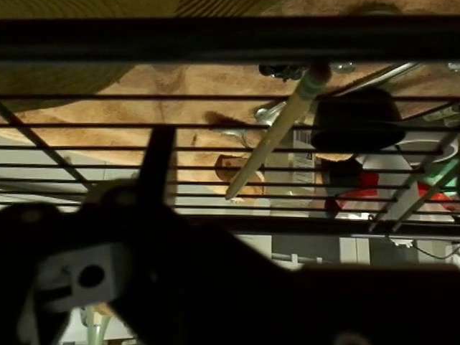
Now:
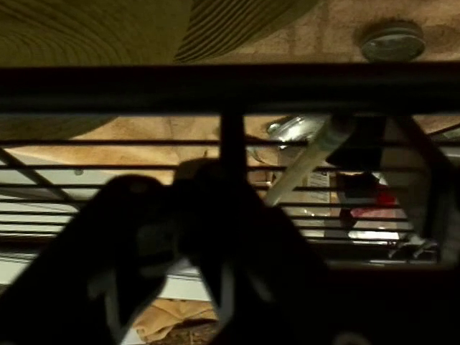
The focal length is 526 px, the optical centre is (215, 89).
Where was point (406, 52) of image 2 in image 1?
hidden
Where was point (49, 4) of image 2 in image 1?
out of view
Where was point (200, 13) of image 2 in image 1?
out of view
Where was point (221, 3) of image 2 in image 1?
out of view
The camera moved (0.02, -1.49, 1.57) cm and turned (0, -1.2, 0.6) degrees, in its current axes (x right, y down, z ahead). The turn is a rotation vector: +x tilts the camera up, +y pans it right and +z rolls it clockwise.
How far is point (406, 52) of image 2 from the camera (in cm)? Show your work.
Same point in image 1: hidden, so can't triangulate
Depth: about 37.4 cm
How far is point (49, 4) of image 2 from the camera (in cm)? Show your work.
Same point in image 1: out of view, so can't triangulate
Depth: about 16.2 cm
